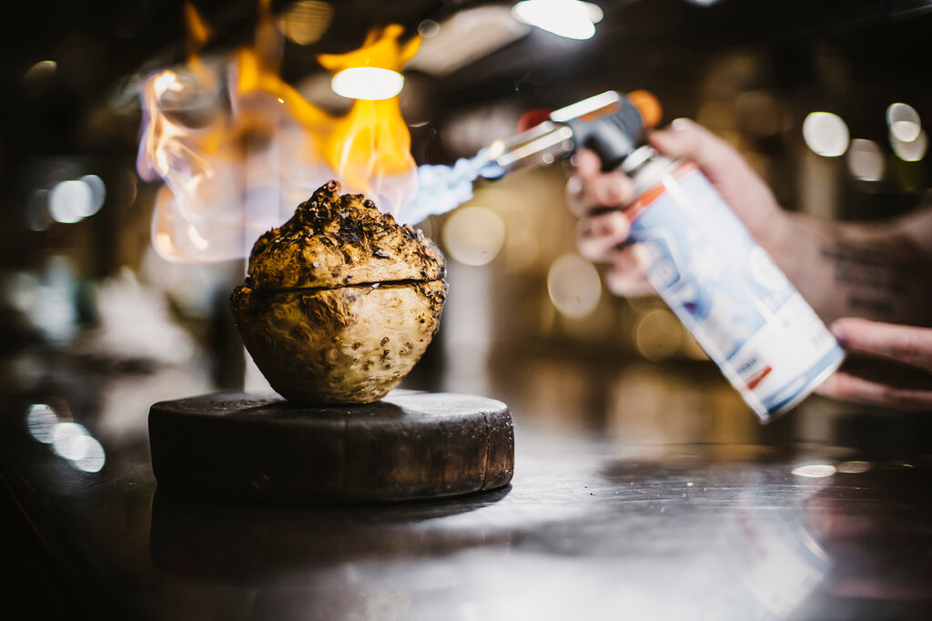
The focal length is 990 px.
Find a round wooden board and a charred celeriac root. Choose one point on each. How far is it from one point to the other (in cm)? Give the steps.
Round wooden board: at (331, 449), depth ≈ 47.1 cm
Charred celeriac root: at (339, 300), depth ≈ 48.9 cm
Difference across the image ≈ 7.1 cm
Depth difference = 48.9 − 47.1 = 1.8 cm
Distance = √(difference across the image² + depth difference²) = √(7.1² + 1.8²) = 7.3 cm
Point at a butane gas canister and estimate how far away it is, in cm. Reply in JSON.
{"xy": [726, 287], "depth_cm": 58.2}
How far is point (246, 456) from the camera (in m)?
0.475
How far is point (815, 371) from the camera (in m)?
0.565
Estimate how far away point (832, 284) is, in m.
0.834
